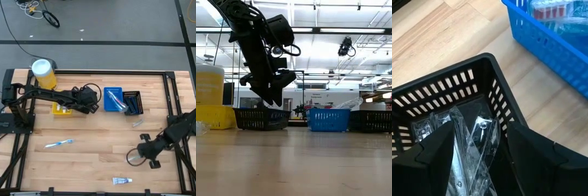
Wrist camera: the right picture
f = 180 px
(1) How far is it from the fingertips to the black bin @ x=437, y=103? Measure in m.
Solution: 0.084 m
